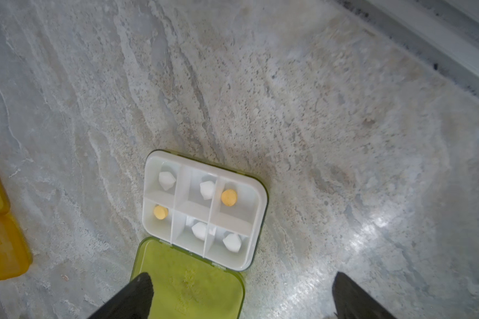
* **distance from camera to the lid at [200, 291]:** 7 inches
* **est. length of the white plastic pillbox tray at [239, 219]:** 4 inches
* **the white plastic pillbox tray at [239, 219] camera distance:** 6 inches
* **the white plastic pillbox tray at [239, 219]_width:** 3 inches
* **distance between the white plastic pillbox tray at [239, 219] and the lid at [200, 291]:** 3 inches
